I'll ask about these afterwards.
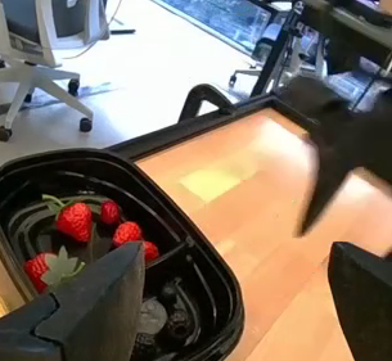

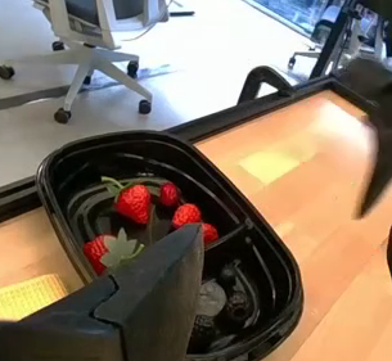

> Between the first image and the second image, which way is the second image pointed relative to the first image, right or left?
Left.
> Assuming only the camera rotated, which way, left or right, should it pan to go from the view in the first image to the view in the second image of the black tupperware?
Left.
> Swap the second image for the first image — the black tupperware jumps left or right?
Left.
